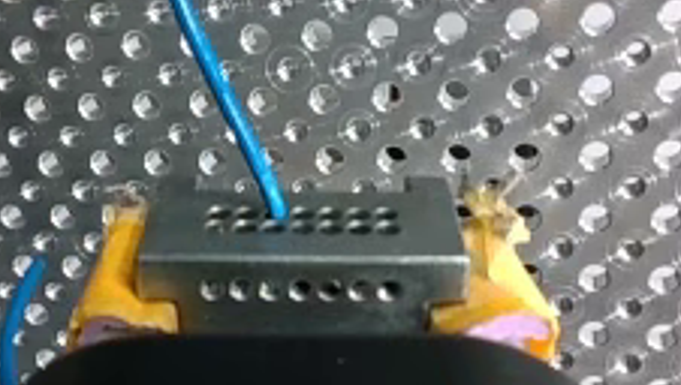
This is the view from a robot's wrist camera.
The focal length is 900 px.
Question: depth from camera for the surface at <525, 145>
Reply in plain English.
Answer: In camera coordinates, the surface at <525, 145> has a depth of 29.4 centimetres.

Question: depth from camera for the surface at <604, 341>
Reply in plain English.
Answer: In camera coordinates, the surface at <604, 341> has a depth of 31.1 centimetres.

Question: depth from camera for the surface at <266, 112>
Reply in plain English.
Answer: In camera coordinates, the surface at <266, 112> has a depth of 30.5 centimetres.

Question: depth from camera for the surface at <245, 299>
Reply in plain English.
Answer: In camera coordinates, the surface at <245, 299> has a depth of 12.9 centimetres.

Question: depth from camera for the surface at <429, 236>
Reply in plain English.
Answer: In camera coordinates, the surface at <429, 236> has a depth of 13.2 centimetres.

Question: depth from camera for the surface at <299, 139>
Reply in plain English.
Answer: In camera coordinates, the surface at <299, 139> has a depth of 30.6 centimetres.

